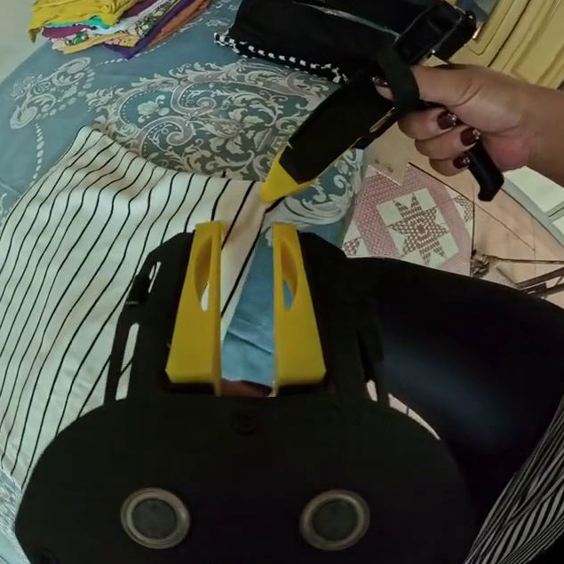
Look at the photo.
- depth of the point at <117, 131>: 37 cm
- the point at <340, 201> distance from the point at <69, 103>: 71 cm
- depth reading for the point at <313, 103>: 45 cm
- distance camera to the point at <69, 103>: 37 cm
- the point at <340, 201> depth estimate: 41 cm
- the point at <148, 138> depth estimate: 38 cm
